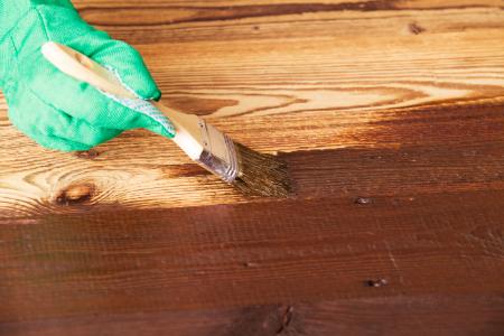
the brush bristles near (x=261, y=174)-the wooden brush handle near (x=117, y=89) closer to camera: the wooden brush handle
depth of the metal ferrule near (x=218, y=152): 67.6 centimeters
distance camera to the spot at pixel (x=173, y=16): 80.5 centimeters
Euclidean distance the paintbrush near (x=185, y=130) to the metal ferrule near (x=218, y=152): 3.1 centimeters
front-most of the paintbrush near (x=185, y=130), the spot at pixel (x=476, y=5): the paintbrush near (x=185, y=130)
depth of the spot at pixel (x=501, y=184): 73.0 centimeters
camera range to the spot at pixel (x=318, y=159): 73.5 centimeters
